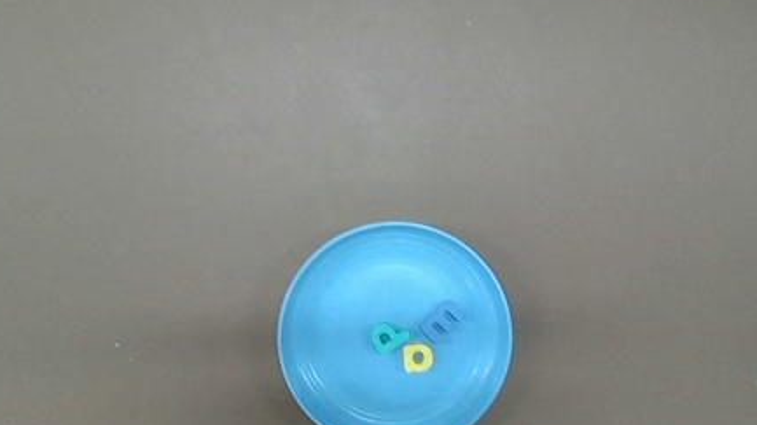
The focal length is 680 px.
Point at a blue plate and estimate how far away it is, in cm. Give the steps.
Pixel: (388, 273)
Edge pixels: (278, 337), (511, 337)
Apparent size = 511 - 278 = 233 px
Actual size ≈ 19.6 cm
Depth = focal length × actual size / apparent size = 680 × 19.6 / 233 = 57.2 cm
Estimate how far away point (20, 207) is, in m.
0.586
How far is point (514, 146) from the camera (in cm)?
59.1
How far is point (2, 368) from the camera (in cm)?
58.9
